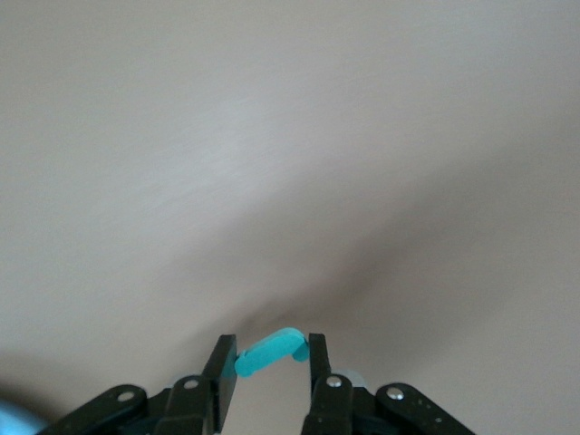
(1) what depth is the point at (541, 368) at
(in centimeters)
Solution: approximately 24.0 cm
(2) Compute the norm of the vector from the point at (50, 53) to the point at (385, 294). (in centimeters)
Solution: approximately 25.5 cm
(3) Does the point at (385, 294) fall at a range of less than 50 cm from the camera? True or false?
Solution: true
